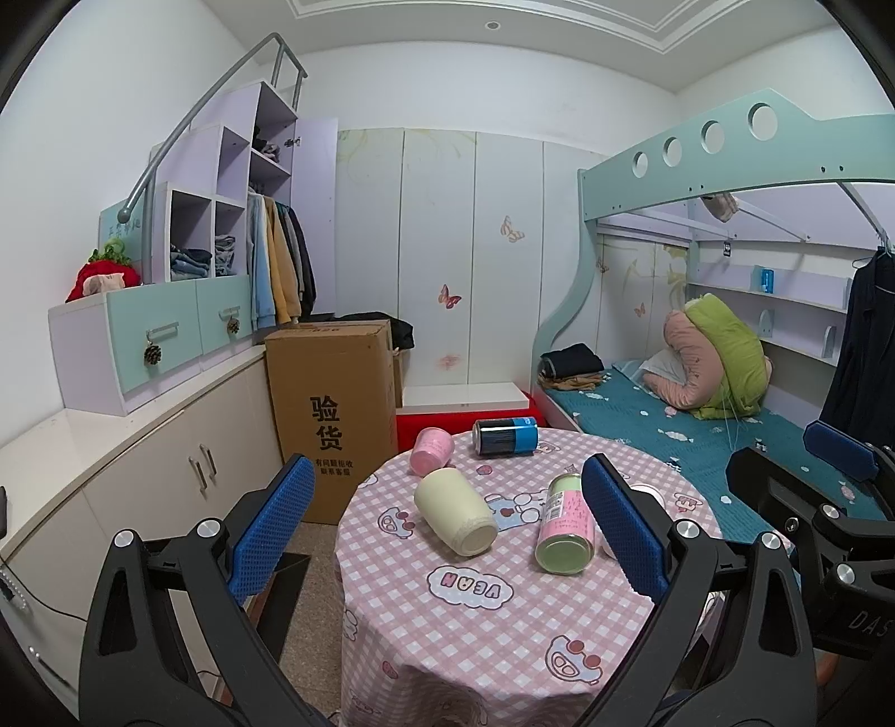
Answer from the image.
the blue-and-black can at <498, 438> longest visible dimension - 5 inches.
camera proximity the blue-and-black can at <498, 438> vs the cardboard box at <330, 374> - The blue-and-black can.
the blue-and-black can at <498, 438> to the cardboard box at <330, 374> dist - 29 inches.
